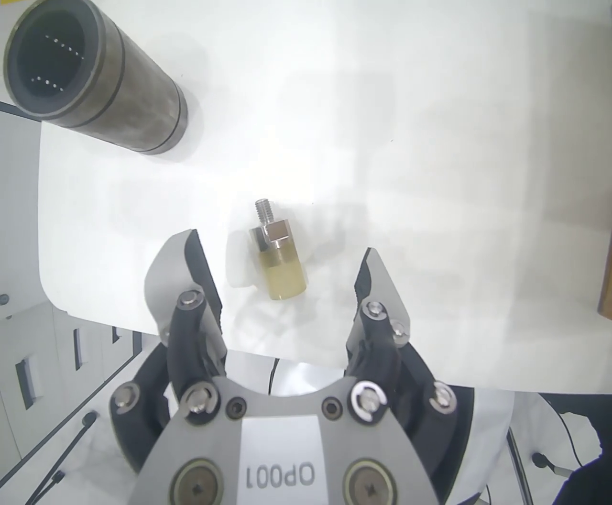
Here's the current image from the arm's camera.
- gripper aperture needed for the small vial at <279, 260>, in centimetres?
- It's about 2.2 cm across.
